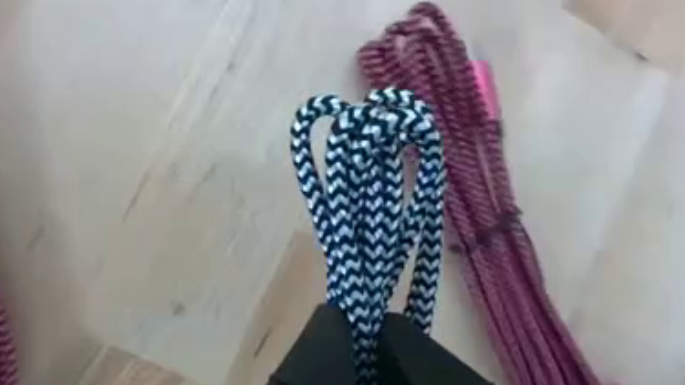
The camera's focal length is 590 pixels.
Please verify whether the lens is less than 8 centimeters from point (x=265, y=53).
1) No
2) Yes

1)

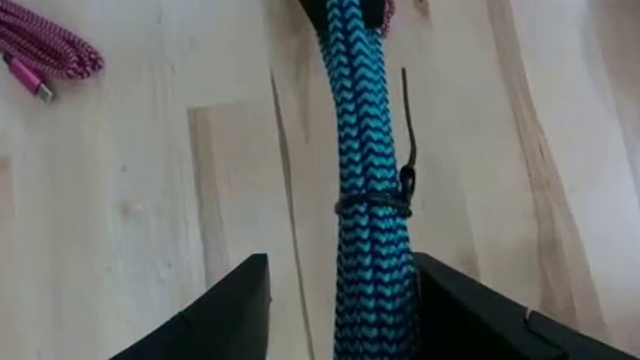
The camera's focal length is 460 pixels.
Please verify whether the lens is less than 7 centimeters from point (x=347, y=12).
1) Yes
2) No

2)

